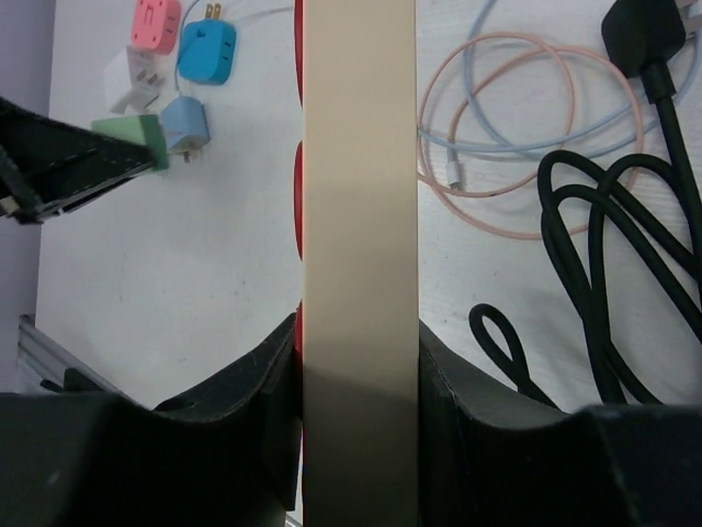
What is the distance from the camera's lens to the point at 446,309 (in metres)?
0.287

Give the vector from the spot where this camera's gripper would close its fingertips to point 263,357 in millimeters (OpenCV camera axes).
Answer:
(-21, 3, -48)

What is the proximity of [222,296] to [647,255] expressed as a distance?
0.349 m

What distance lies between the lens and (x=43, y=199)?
279 mm

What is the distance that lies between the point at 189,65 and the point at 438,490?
451 millimetres

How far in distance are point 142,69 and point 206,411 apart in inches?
20.02

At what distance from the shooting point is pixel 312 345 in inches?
3.99

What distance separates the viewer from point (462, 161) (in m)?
0.279

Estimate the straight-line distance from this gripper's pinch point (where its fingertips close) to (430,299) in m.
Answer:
0.152

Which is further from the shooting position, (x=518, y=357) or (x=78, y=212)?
(x=78, y=212)

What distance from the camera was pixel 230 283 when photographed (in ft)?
1.355

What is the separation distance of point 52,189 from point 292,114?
7.28 inches

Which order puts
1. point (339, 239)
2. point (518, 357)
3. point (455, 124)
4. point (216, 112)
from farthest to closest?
1. point (216, 112)
2. point (455, 124)
3. point (518, 357)
4. point (339, 239)

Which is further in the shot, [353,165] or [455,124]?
[455,124]

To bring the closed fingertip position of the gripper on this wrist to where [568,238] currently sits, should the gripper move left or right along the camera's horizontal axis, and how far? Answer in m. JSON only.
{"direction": "right", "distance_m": 0.103}

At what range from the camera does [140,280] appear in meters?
0.506

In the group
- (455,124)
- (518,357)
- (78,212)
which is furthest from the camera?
(78,212)

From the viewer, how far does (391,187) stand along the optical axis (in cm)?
10.3

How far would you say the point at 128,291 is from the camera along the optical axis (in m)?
0.522

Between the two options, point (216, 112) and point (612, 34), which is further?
point (216, 112)

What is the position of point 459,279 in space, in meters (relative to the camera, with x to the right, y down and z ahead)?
(0.065, 0.006, 0.282)

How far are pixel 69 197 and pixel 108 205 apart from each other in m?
0.290

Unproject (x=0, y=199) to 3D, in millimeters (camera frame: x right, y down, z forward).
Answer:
(-221, -44, 262)

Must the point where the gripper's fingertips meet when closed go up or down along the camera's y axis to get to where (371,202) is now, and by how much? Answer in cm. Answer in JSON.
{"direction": "up", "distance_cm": 3.4}

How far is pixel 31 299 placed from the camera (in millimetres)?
715

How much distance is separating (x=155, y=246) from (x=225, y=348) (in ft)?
0.525

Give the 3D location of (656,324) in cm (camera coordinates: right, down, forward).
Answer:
(15.3, 2.8, 22.0)
